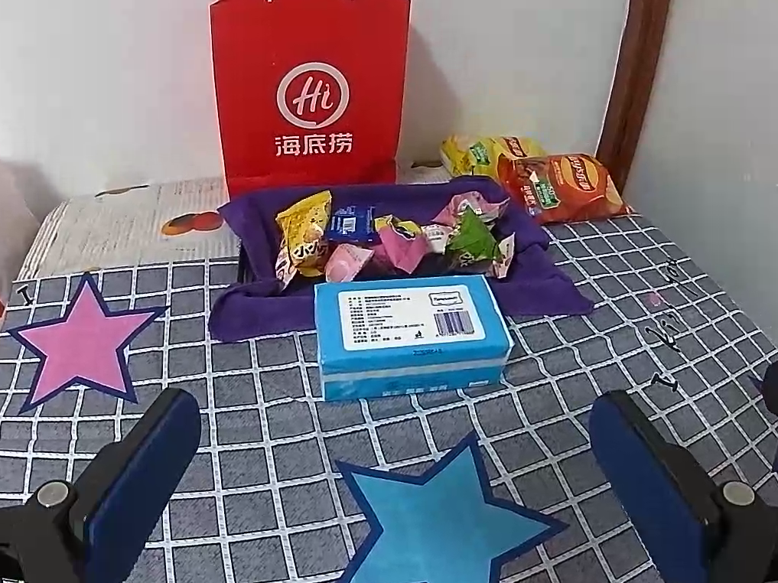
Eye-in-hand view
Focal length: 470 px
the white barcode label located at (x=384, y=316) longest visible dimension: 11.3 centimetres
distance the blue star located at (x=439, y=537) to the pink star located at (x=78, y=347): 37.4 centimetres
